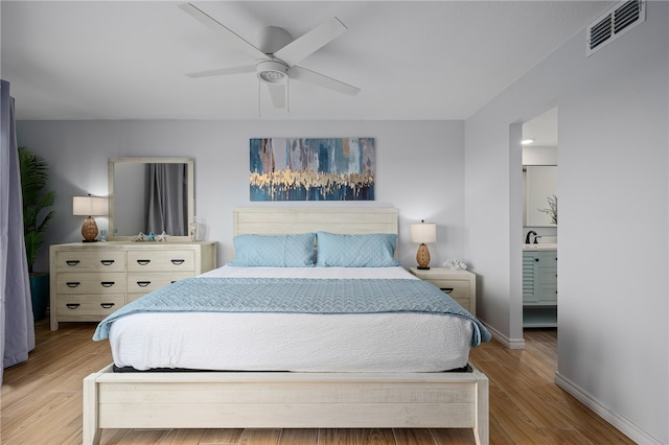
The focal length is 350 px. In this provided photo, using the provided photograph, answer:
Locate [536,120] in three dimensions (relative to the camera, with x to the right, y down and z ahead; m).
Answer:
(2.14, -1.08, 3.75)

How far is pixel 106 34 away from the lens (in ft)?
7.57

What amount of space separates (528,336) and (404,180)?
2.11m

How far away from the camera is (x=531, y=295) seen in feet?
12.4

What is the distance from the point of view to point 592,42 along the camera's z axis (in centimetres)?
217

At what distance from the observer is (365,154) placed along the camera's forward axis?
4.22m

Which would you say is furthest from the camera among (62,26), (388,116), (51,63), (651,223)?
(388,116)

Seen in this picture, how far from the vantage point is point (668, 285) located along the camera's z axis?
1691 millimetres

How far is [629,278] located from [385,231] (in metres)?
2.45

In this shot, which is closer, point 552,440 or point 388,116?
point 552,440

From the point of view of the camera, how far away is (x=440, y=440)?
186 centimetres

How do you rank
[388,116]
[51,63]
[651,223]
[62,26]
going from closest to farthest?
[651,223]
[62,26]
[51,63]
[388,116]

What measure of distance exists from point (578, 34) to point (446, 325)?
2.07m

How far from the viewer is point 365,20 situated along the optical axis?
84.1 inches

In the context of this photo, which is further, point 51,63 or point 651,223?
point 51,63

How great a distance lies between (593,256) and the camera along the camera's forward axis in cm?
217

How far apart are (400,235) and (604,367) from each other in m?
2.40

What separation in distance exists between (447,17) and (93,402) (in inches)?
113

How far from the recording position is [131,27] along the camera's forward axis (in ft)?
7.31

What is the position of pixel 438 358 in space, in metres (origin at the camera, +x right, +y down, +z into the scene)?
(0.54, 0.71, 1.85)

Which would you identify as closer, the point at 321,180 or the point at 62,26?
the point at 62,26

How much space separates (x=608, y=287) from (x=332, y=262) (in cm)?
222

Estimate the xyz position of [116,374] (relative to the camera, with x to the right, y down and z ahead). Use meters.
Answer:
(-1.11, 0.78, 1.81)
